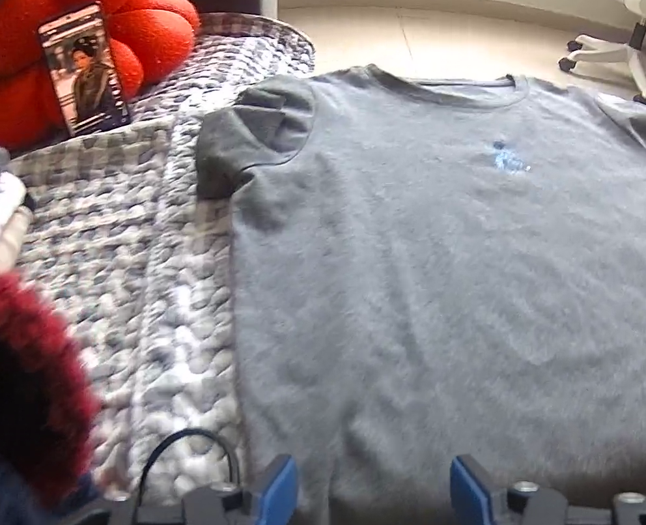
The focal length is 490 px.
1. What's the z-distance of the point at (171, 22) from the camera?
Somewhere near 575 mm.
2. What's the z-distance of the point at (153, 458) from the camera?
Somewhere near 240 mm.
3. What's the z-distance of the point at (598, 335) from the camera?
Somewhere near 270 mm.
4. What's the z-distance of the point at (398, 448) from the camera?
Somewhere near 233 mm.
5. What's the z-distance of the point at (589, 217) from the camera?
Somewhere near 352 mm.
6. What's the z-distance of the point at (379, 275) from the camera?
Somewhere near 306 mm.
